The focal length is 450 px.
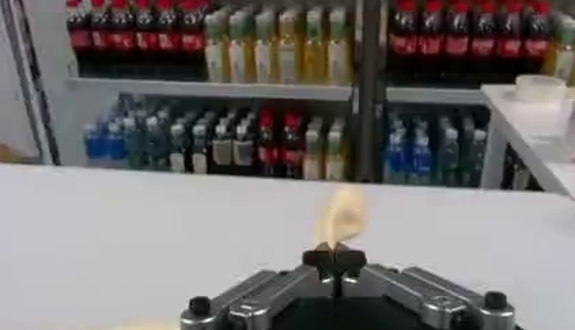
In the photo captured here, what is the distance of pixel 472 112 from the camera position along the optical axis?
1403 mm

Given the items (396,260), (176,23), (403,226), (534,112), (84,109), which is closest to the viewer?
(396,260)

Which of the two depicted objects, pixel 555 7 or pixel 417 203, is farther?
pixel 555 7

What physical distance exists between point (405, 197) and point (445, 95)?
77.8cm

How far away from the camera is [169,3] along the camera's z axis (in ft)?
4.501

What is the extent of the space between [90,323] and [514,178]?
1235mm

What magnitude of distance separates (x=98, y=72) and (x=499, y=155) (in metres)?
1.204

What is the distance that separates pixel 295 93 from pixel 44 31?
43.01 inches

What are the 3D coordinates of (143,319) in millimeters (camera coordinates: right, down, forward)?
(-117, 127, 378)

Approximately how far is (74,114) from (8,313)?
157.5 cm

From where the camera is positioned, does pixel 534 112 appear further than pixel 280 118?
No

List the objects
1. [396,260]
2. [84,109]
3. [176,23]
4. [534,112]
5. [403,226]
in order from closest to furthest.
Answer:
1. [396,260]
2. [403,226]
3. [534,112]
4. [176,23]
5. [84,109]

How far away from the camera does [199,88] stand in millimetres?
1354

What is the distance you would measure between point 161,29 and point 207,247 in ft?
3.444

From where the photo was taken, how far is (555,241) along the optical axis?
0.455 metres

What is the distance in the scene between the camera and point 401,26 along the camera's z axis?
120.9 centimetres

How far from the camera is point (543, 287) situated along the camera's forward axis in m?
0.392

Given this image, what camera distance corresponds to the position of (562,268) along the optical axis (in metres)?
0.415

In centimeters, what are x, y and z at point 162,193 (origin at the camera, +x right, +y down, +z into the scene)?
(-15.6, 3.6, 58.1)

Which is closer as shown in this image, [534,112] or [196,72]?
[534,112]

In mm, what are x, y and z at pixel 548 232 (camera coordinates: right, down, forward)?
(287, 75, 471)

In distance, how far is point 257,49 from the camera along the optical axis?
4.324 feet

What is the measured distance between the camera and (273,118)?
1448 millimetres
